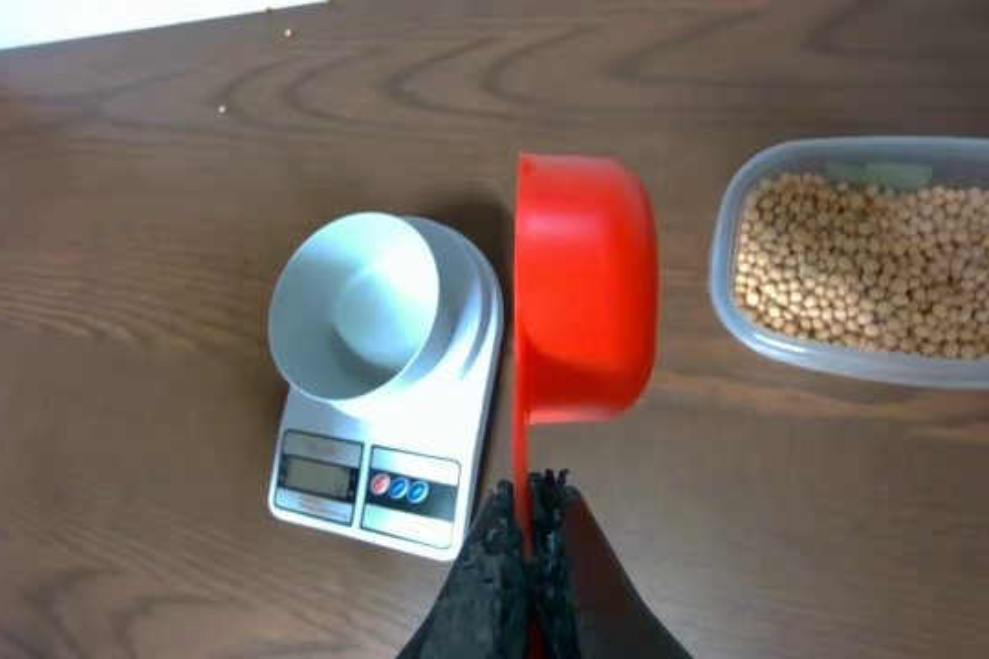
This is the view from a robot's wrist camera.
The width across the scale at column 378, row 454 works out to 130 mm.
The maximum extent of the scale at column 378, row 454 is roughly 211 mm.
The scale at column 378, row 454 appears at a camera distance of 395 mm.
